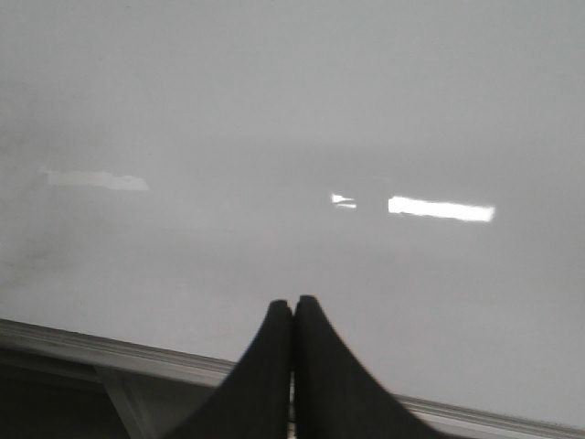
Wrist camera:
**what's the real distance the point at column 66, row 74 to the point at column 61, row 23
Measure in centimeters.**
3.4 cm

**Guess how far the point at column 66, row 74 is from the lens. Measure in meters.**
0.312 m

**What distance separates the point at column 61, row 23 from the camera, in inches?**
12.2 in

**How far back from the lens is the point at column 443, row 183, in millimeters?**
275 mm

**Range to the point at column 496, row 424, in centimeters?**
27.7 cm

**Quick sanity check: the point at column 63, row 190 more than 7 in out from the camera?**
Yep

